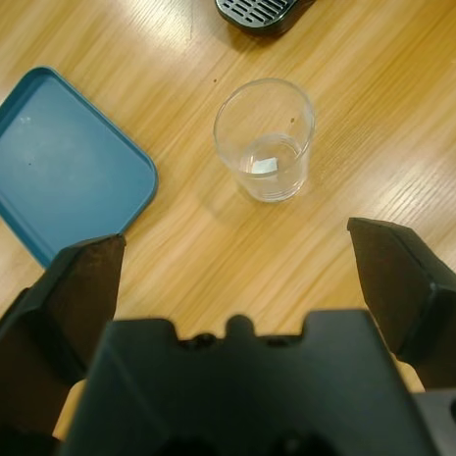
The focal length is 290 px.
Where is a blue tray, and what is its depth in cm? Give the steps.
Location: (67, 180)
Endpoints: (8, 225), (106, 118)
Span in pixels = √((106 - 8)² + (225 - 118)²) = 145 px
True span ≈ 17.4 cm
Depth = focal length · true span / span in pixels = 290 · 17.4 / 145 = 34.8 cm
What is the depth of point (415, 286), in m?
0.08
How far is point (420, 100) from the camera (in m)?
0.26
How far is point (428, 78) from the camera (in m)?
0.26
